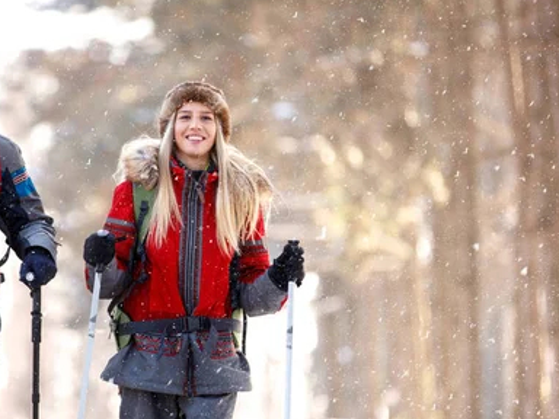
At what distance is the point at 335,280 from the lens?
60.3 meters

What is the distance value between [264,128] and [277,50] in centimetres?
202

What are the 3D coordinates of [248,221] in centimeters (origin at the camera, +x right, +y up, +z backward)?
(-14, -6, -1345)

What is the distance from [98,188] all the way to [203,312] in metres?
33.2

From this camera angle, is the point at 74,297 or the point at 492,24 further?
the point at 74,297

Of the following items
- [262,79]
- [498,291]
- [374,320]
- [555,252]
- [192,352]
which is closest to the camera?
[192,352]

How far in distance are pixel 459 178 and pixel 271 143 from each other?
3.75m

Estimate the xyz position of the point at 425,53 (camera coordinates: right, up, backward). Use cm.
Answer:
(209, 223, -4297)

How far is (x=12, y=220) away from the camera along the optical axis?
43.1 feet

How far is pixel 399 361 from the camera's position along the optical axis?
182ft

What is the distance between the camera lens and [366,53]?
1661 inches

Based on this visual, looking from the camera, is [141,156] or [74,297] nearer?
[141,156]

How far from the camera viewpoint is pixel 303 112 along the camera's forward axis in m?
43.4

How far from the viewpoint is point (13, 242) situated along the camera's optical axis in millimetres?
13103

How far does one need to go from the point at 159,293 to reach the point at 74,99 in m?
31.9

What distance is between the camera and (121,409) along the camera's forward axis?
13.0 metres

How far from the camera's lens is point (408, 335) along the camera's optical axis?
5334cm

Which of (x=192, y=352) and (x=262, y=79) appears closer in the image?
(x=192, y=352)

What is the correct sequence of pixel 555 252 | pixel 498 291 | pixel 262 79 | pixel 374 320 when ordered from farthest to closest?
1. pixel 498 291
2. pixel 374 320
3. pixel 262 79
4. pixel 555 252

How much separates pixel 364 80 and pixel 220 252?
29.4m

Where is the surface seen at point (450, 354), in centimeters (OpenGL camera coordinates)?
(254, -215, -4475)

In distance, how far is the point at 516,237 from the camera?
34.9 meters

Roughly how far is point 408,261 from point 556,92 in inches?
815
